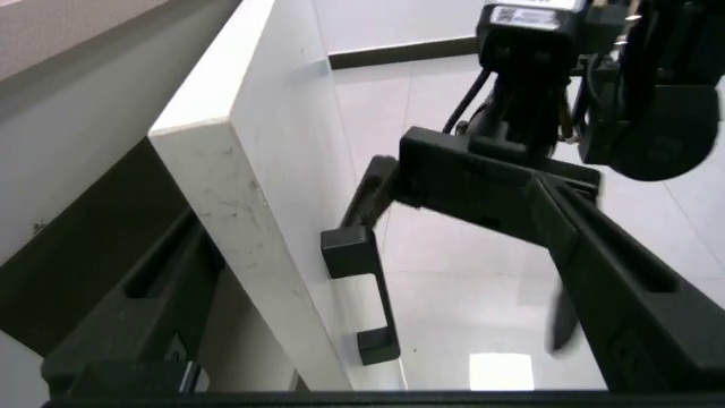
Q: How far from the camera would you say pixel <489, 291> is? In millimeters, please. Tell me briefly.
A: 851 mm, roughly.
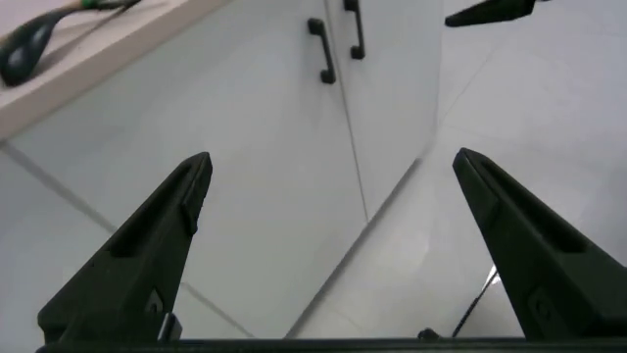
Q: How far from the camera would you say pixel <550, 131> is? In millimeters, please. Tell me briefly.
A: 1046 mm, roughly.
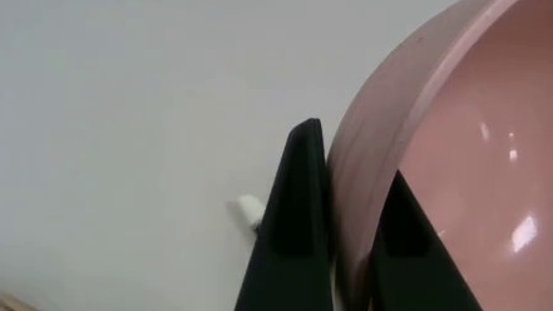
Q: How far from the camera would you say pixel <295, 207> is? In millimeters, please. Tell me briefly.
A: 87 mm, roughly.
